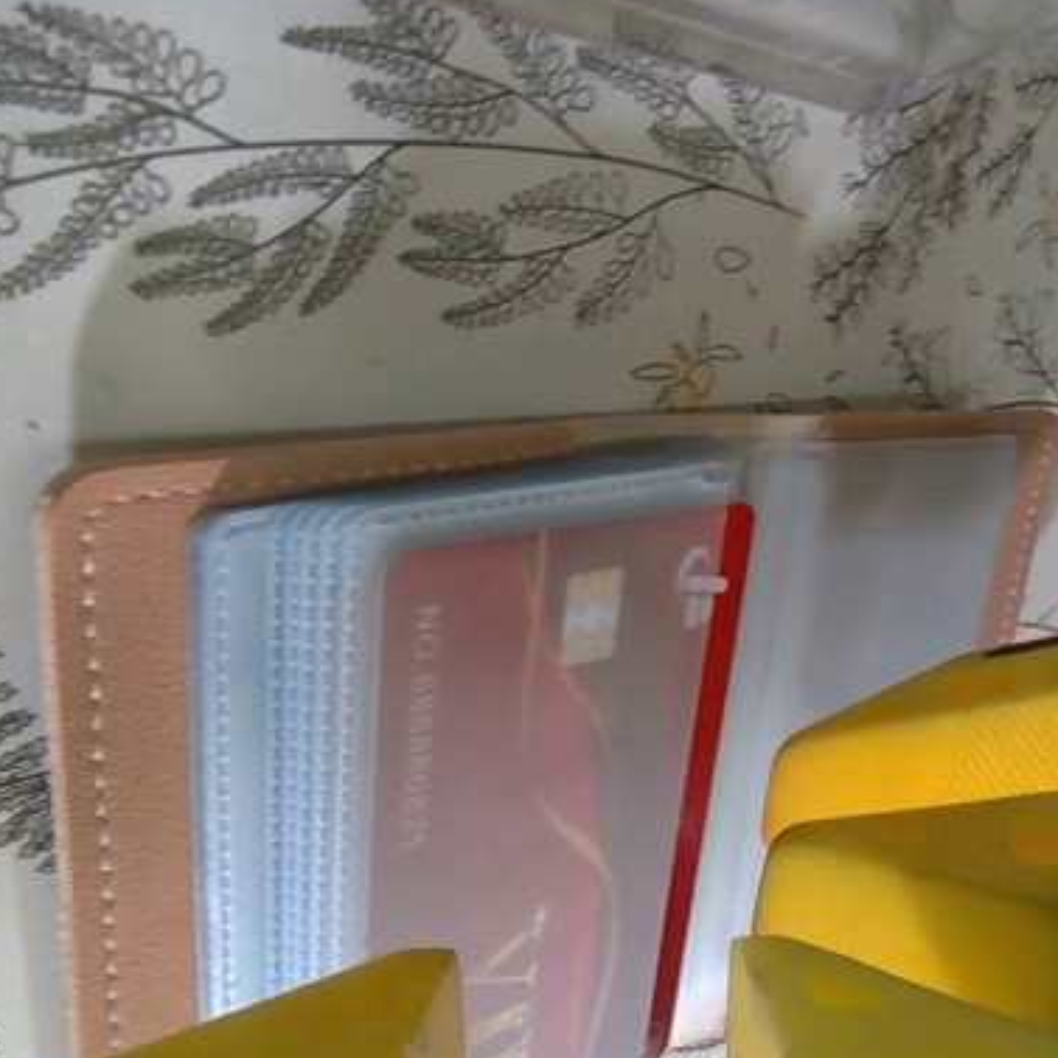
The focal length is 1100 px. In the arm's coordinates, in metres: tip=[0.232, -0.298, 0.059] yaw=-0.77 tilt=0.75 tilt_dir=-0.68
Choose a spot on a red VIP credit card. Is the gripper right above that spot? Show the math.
Red VIP credit card: at (545, 649)
Spot straight below the gripper: (408, 855)
Gap right in the picture ≈ 0.019 m
Gap up in the picture ≈ 0.017 m
Picture right, in the arm's axes = (cos(yaw), sin(yaw)) = (cos(-0.77), sin(-0.77)) = (0.718, -0.696)
Picture up, in the arm's axes = (-sin(yaw), cos(yaw)) = (0.696, 0.718)
Move = gap right × picture right + gap up × picture up = 0.019 × (0.718, -0.696) + 0.017 × (0.696, 0.718) = (0.025, -0.001) m
Target = tip + move = (0.232, -0.298) + (0.025, -0.001) = (0.257, -0.299) m
Length of the move = √(0.025² + (-0.001)²) = 0.025 m
Lined up (within 0.02 m)? 0.025 ≥ 0.02, so no
